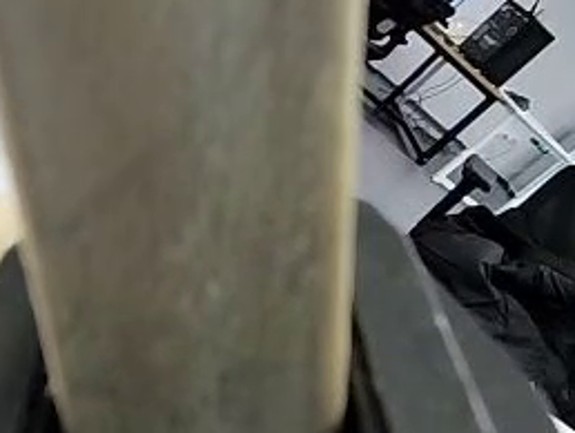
Tell me how far it is between the spot at (203,364) and the leg at pixel (168,170). Answer in centimeters.
Answer:
1.6 cm
what is distance of the leg at pixel (168,170) to the camera
Answer in centimeters.
Answer:
5.0 cm
What's the distance from my viewpoint to the spot at (74,373) (centimeters)?
Answer:
5.3 cm
